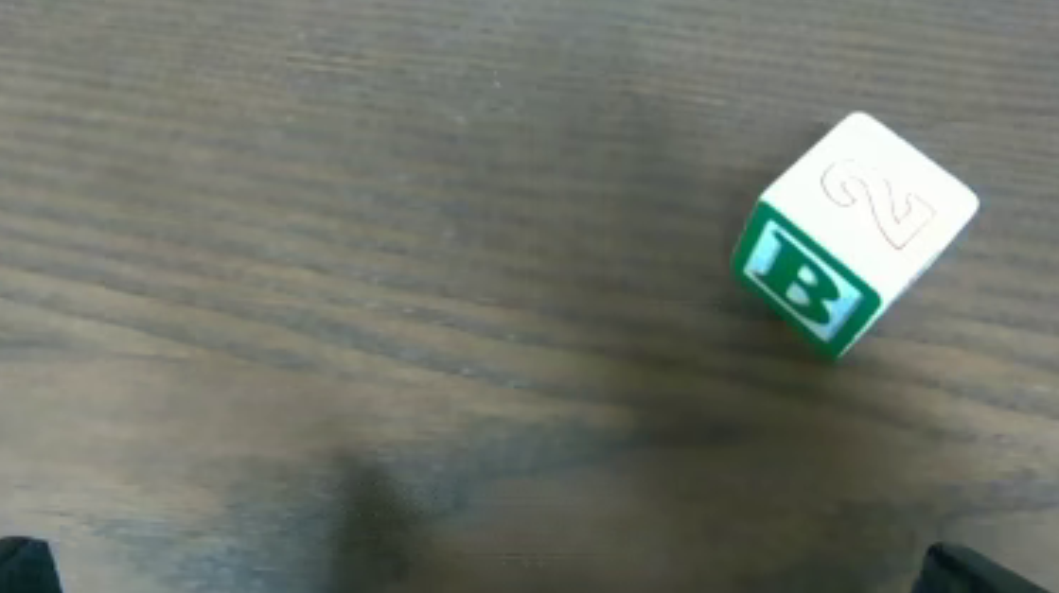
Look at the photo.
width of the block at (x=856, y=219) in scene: 0.04 m.
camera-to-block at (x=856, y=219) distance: 0.17 m.
